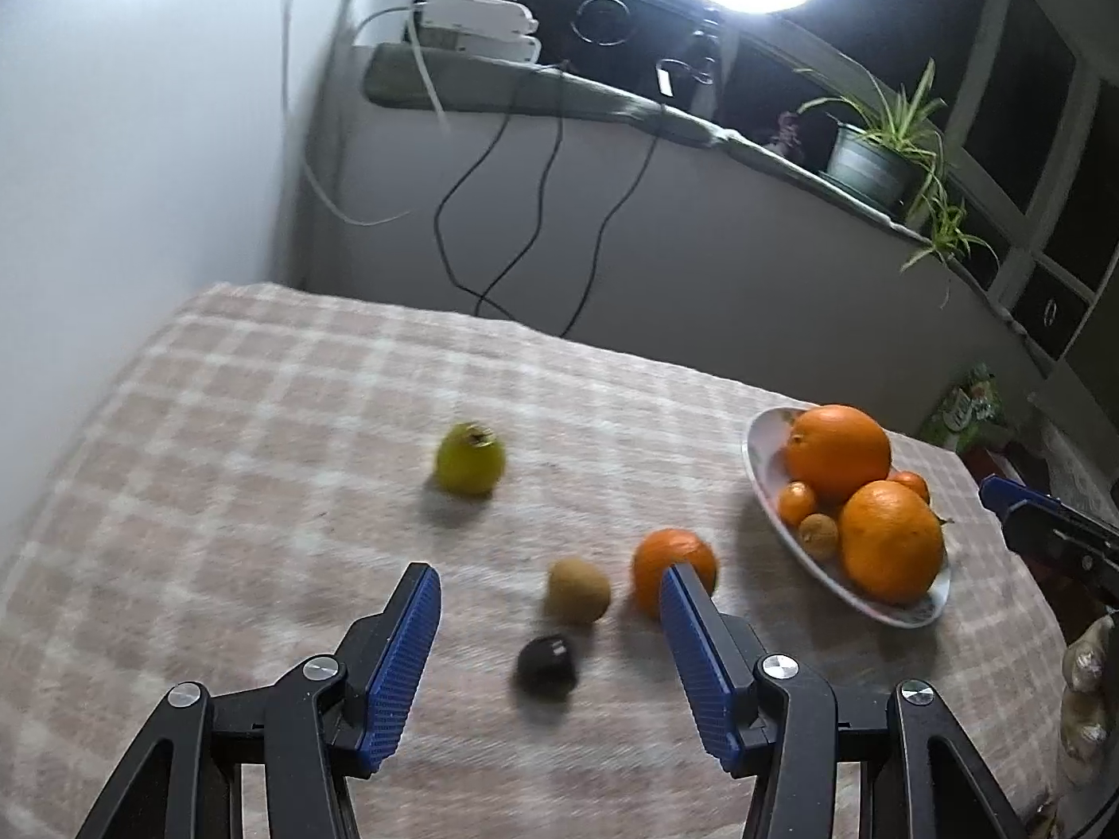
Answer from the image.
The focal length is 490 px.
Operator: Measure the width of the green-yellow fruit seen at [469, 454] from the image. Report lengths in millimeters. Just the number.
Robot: 32
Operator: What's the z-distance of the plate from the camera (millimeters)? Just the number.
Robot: 300
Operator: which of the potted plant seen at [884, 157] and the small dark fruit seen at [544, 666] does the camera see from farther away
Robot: potted plant
